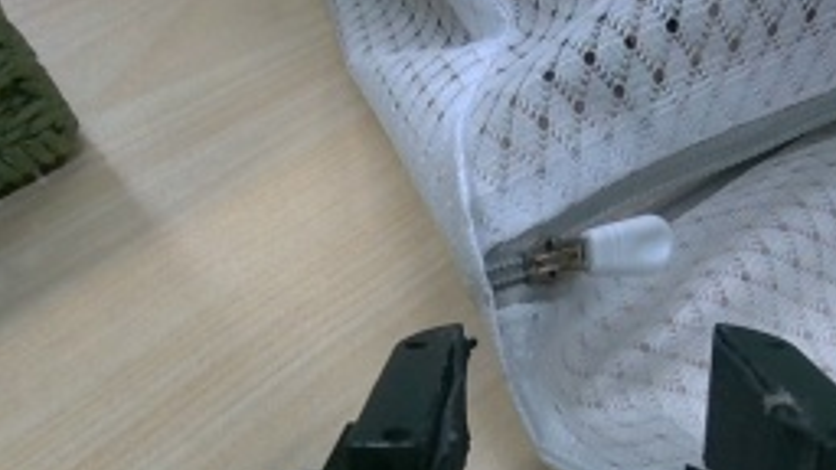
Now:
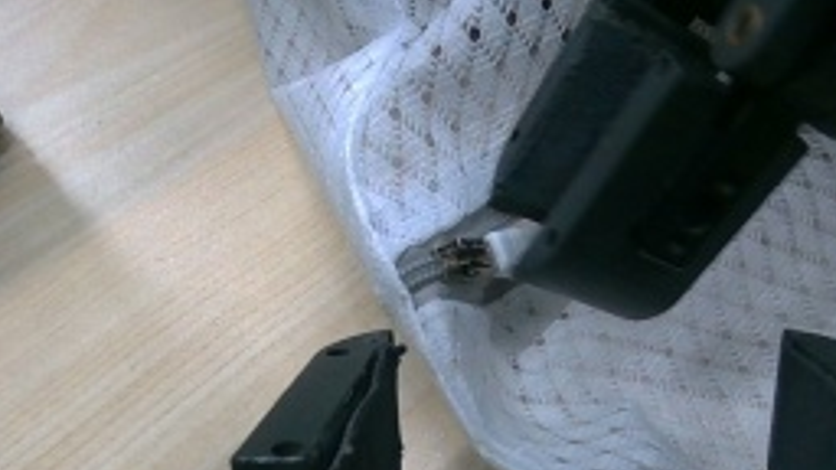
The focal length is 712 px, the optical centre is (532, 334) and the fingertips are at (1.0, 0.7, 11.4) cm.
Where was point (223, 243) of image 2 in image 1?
[286, 248]
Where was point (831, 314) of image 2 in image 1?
out of view
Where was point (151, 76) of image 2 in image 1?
[216, 91]
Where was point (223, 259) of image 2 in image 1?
[286, 263]
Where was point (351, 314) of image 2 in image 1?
[408, 319]
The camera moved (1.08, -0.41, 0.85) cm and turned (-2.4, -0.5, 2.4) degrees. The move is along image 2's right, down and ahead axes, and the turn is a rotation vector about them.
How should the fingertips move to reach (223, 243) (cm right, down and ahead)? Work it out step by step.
Same point in image 1: (286, 248)
Lens distortion: small
Without the rotation = (286, 248) rotated by (2.4, 0.5, -2.4) degrees = (288, 228)
Disparity in x = 288 - 223 = 65 px
Pixels from centre = 288 - 532 = -244 px
Depth = (focal length * move right - pixels from centre * move ahead) / disparity = (712 * 1.08 - (-244) * 0.85) / 65 = (768.96 - (-207.4)) / 65 = 976.36 / 65 = 15.0 cm
Right of the camera = (x - centre x) * depth / focal length = (223 - 532) * 15.0 / 712 = -6.5 cm
Down from the camera = (y - centre y) * depth / focal length = (243 - 334) * 15.0 / 712 = -1.9 cm
From the fingertips = (right, down, depth) - fingertips = (-6.5, -1.9, 15.0) - (1.0, 0.7, 11.4) = (-7.5, -2.6, 3.6) cm
Is that point where the fingertips would close? no
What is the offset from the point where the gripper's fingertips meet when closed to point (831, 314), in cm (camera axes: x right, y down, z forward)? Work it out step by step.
Same point in image 1: out of view, so can't triangulate
Estimated depth ≈ 13.9 cm
Right of the camera = (x - centre x) * depth / focal length = (831 - 532) * 13.9 / 712 = 5.8 cm
Down from the camera = (y - centre y) * depth / focal length = (314 - 334) * 13.9 / 712 = -0.4 cm
From the fingertips = (right, down, depth) - fingertips = (5.8, -0.4, 13.9) - (1.0, 0.7, 11.4) = (4.8, -1.1, 2.5) cm
Is that point where the fingertips would close? no
